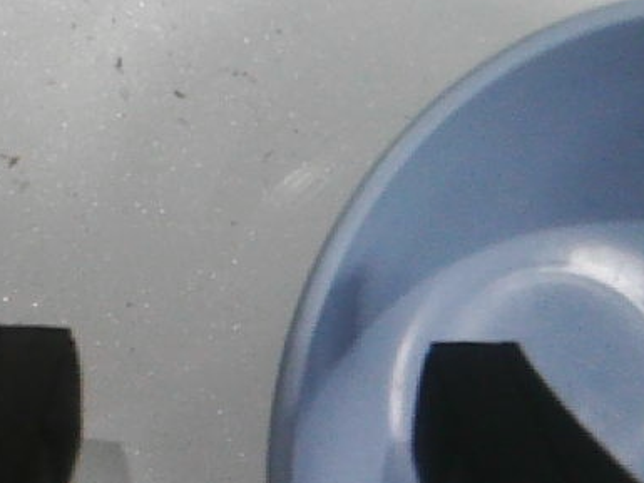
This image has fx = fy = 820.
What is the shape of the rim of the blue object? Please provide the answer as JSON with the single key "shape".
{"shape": "round"}

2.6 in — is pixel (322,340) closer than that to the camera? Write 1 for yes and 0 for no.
0

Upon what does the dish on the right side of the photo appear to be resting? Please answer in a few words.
On a grey surface

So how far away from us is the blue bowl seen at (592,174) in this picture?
6.4 in

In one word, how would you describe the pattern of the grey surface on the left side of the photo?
Speckled

